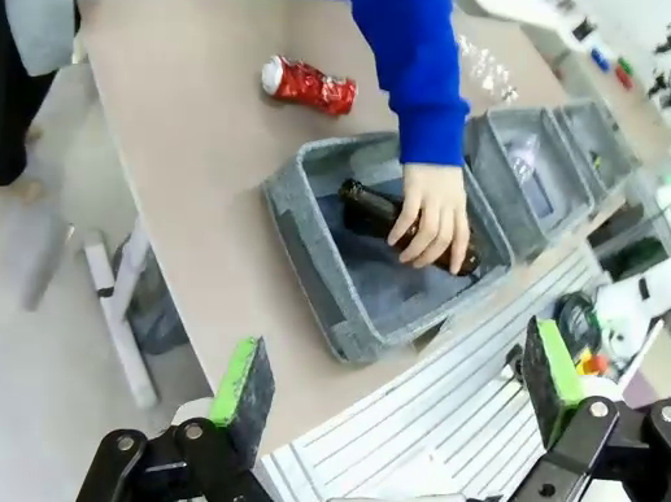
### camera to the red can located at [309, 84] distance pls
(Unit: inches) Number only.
23.7

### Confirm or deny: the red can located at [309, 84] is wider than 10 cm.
No.

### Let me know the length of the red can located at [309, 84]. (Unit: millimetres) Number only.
132

